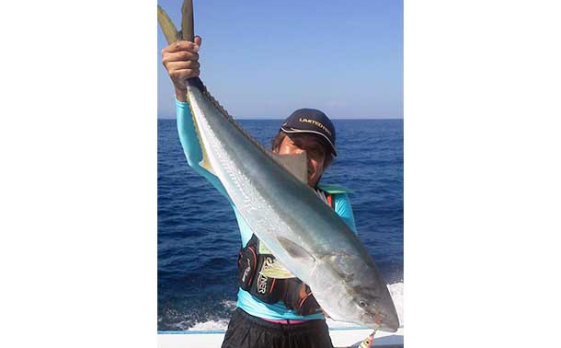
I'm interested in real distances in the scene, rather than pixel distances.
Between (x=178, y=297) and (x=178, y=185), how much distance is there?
2862 mm

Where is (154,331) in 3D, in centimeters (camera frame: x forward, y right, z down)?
(265, -73, 91)

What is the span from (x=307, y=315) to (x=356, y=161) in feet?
36.1

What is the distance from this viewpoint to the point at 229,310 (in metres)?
5.16

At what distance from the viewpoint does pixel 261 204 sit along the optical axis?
1.24 meters

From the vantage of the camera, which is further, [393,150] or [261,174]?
[393,150]

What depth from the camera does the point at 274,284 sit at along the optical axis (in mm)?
1451

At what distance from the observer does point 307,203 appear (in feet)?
4.09

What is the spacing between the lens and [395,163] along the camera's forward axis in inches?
475

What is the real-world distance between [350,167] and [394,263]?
5082mm

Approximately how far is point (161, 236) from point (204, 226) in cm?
71

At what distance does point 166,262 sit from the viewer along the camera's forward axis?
6678mm

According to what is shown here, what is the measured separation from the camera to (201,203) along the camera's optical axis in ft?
26.2

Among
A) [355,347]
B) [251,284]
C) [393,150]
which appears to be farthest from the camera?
[393,150]

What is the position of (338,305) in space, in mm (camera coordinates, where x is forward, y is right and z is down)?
(1192, 152, 342)

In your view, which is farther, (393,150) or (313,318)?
(393,150)

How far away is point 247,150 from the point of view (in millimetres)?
1271

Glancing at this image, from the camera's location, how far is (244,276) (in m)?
1.51

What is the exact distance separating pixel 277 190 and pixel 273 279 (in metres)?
0.34

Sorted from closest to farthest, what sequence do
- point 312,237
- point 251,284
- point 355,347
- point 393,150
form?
point 312,237 → point 251,284 → point 355,347 → point 393,150

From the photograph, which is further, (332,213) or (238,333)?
(238,333)

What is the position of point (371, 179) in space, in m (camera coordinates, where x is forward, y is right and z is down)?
(10.57, 2.10, 0.14)

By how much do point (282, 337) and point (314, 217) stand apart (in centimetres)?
49
